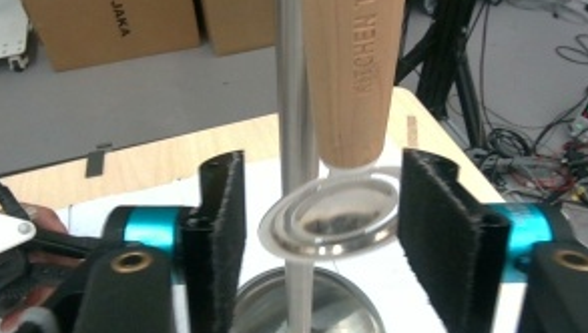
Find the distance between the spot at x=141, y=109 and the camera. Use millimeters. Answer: 1647 mm
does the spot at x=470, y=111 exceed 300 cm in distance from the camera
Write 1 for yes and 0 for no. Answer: 0
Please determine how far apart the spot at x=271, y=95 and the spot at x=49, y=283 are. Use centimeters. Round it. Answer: 146 cm
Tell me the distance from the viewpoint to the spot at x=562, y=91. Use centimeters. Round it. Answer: 165 cm
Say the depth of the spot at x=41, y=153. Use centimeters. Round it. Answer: 149 cm
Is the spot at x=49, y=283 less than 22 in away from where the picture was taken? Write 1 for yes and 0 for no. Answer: 1
